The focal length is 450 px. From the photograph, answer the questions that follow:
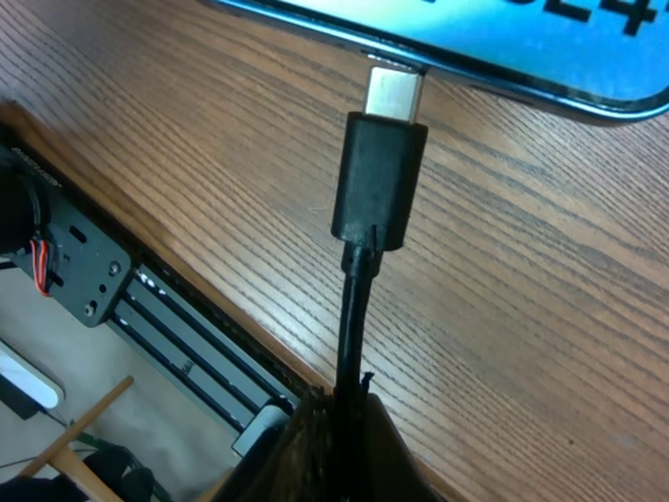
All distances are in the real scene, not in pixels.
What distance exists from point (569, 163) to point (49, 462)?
1440 mm

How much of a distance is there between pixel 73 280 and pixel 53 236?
0.034m

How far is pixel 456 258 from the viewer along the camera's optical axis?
0.274 meters

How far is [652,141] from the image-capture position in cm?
23.3

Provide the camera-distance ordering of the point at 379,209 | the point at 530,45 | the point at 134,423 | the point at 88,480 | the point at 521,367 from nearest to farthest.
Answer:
1. the point at 530,45
2. the point at 379,209
3. the point at 521,367
4. the point at 88,480
5. the point at 134,423

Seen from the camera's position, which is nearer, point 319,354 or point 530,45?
point 530,45

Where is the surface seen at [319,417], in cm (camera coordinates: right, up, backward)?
(-0.2, -2.9, -7.9)

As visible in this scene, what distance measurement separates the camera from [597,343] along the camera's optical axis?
0.259 meters

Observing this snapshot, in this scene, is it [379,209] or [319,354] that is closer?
[379,209]

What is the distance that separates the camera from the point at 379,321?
295 millimetres

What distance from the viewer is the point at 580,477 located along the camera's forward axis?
10.82 inches

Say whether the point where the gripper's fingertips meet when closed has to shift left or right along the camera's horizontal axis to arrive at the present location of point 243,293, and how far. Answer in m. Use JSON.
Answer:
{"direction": "left", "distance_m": 0.067}

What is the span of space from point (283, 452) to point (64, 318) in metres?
1.722

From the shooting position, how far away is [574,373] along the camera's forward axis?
265mm

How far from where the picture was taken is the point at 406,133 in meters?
0.077

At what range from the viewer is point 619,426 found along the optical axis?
26.3 cm

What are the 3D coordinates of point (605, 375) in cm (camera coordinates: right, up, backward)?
(16.1, -7.4, -26.0)

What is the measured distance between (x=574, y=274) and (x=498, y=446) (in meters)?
0.122

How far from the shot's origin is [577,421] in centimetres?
27.0

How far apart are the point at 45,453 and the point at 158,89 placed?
1301 millimetres

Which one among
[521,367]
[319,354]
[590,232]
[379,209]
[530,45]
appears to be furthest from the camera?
[319,354]

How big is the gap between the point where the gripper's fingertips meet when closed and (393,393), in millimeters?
217

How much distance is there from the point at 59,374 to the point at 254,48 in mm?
1667

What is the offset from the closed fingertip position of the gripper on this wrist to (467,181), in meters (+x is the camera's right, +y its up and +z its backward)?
(0.075, 0.075, -0.170)

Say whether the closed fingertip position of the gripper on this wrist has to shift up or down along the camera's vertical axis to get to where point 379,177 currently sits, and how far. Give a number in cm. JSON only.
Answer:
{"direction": "up", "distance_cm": 4.7}

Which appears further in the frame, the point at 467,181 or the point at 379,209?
the point at 467,181

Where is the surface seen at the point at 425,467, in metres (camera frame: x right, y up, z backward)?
(0.062, -0.147, -0.303)
